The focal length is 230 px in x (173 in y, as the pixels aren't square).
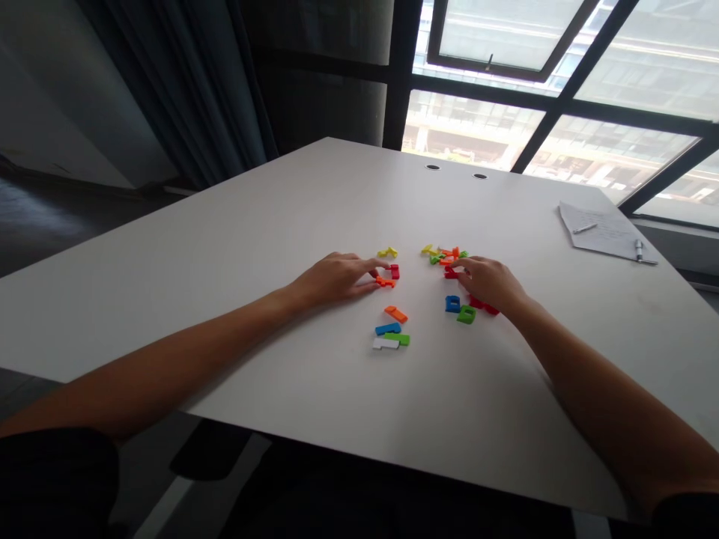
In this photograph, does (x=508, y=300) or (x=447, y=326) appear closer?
(x=508, y=300)

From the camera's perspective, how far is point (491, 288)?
1.044ft

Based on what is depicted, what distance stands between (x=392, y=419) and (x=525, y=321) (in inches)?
8.97

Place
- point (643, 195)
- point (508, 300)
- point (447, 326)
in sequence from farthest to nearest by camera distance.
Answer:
1. point (643, 195)
2. point (447, 326)
3. point (508, 300)

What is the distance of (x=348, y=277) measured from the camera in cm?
35.1

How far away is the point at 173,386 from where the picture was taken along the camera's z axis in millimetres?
293

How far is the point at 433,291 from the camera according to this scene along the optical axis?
0.42 m

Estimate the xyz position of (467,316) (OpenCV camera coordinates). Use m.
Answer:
(0.179, 0.106, 0.364)

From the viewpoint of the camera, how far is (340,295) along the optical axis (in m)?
0.35

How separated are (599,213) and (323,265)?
0.94 metres

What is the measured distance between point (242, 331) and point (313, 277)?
119 millimetres

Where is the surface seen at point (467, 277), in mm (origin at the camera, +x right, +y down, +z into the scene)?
(188, 19, 381)

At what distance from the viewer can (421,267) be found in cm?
46.8

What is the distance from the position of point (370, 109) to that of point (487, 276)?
1.58 m

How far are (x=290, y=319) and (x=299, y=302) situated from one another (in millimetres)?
30

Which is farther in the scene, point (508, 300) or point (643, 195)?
point (643, 195)

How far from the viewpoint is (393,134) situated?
1.42 meters

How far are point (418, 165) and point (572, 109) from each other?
0.91 metres

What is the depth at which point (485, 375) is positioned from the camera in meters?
0.30

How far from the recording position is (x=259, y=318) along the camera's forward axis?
0.32 m

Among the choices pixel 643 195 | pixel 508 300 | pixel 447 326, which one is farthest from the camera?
pixel 643 195

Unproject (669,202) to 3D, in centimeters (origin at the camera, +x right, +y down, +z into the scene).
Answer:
(216.7, -63.0, 128.5)
